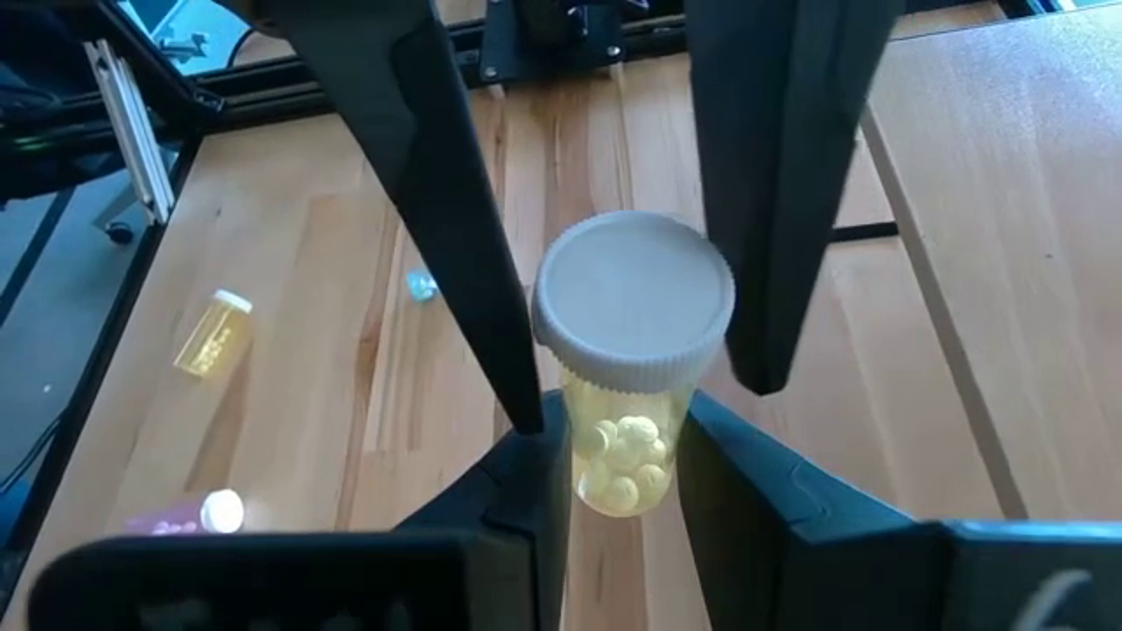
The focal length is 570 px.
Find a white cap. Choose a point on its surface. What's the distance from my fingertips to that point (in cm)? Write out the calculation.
Where the fingertips would meet: pixel (628, 412), depth ~ 10.9 cm
White cap: pixel (633, 300), depth ~ 7.5 cm
Forward = object depth - fingertip depth = 7.5 - 10.9 = -3.4 cm
Right of the fingertips ~ -0.3 cm
Down from the fingertips ~ -2.0 cm
Distance = sqrt(forward**2 + right**2 + down**2) = sqrt((-3.4)**2 + (-0.3)**2 + (-2.0)**2) = 4.0 cm
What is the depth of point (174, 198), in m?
0.516
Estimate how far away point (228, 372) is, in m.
0.411
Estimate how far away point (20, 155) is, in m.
0.585
